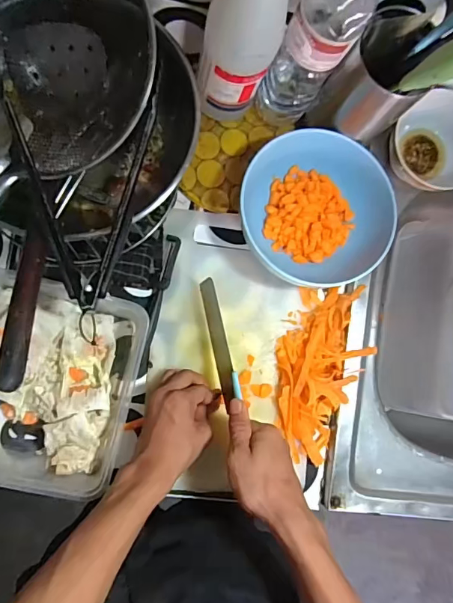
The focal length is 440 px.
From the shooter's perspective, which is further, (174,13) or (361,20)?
(174,13)

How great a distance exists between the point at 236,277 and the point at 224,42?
0.242m

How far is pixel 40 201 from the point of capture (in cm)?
37.4

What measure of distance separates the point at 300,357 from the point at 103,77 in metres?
0.374

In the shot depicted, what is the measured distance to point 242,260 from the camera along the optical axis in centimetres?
52.7

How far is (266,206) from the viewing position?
523 mm

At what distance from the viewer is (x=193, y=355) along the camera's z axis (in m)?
0.515

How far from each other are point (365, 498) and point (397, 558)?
1039 mm

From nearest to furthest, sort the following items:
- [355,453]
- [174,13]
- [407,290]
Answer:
[174,13], [355,453], [407,290]

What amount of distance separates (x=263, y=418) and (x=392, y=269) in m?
0.300

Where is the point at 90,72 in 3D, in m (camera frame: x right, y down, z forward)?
(-0.142, -0.239, 0.462)

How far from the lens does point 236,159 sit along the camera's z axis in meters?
0.534

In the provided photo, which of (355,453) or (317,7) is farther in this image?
(355,453)

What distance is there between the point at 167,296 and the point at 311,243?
18.0 centimetres

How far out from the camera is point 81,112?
462 millimetres

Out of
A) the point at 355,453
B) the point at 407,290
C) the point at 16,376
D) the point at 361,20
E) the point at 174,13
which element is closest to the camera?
the point at 16,376

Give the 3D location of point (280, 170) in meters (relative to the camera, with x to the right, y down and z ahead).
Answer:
(0.063, -0.153, 0.518)

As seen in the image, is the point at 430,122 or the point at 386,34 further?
the point at 430,122

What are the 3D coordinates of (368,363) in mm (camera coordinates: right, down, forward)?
(176, 77, 543)

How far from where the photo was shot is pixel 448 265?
1.776 feet

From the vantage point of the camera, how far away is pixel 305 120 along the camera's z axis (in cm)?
54.0

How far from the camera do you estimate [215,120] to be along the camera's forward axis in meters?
0.530

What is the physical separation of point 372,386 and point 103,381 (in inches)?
12.70
